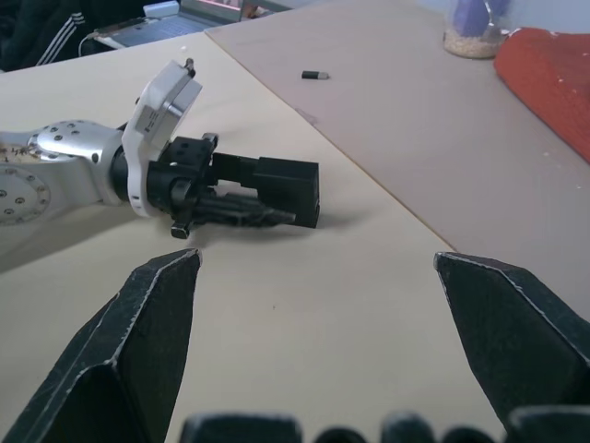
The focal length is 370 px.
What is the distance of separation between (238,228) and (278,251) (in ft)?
0.128

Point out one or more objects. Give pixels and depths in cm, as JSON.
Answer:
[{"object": "box", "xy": [290, 185], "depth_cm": 26.1}]

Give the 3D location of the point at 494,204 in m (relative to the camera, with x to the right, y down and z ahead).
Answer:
(0.175, -0.015, 0.310)

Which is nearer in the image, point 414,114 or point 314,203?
point 314,203

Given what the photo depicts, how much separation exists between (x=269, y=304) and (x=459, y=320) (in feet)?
0.537

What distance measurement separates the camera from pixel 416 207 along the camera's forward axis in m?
0.307

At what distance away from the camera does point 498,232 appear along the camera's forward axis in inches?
11.30

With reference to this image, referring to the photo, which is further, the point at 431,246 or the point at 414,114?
the point at 414,114

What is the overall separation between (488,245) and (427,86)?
0.266 meters

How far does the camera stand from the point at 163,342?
0.236 feet

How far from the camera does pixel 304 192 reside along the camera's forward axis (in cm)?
26.3

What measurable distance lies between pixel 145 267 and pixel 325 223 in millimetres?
221

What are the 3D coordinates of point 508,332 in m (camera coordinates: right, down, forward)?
(0.043, 0.022, 0.071)

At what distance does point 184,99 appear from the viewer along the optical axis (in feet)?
0.804

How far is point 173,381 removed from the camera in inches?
3.03

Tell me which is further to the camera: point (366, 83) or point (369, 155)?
point (366, 83)

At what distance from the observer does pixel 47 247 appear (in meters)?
0.273

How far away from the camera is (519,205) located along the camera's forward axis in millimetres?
309
